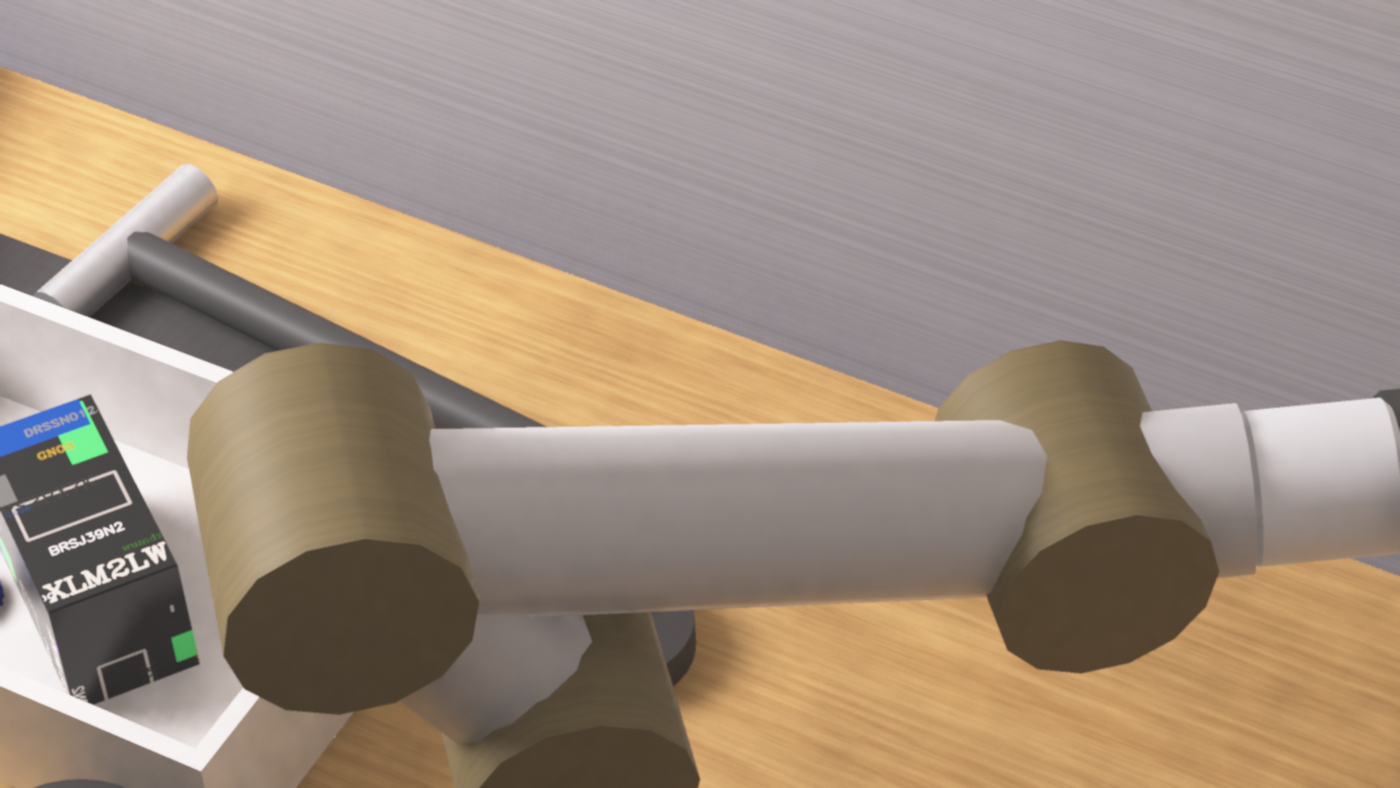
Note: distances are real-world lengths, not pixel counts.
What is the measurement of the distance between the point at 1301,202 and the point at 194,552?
640mm

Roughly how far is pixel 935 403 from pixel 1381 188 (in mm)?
388

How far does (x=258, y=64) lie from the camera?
2303 mm

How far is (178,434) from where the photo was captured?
1682 mm

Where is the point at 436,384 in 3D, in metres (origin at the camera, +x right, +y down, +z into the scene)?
(-0.125, -0.005, 1.699)

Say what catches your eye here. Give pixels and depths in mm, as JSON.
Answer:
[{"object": "box", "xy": [89, 555], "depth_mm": 1570}]

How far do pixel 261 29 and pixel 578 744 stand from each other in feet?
3.398

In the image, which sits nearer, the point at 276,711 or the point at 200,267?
the point at 276,711

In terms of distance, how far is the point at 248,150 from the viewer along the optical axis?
2.371 metres

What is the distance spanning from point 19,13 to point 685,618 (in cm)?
98.4

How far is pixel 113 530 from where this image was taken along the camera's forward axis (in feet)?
5.181

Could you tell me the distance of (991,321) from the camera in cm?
210.9

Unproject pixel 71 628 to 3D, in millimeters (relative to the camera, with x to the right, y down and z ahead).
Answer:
(-274, 102, 1560)

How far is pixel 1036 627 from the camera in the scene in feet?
4.643

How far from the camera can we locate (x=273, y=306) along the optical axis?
5.710 ft

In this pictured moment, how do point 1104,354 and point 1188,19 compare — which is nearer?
point 1104,354

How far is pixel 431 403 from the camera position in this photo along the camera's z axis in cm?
169.5

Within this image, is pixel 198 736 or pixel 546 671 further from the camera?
pixel 198 736
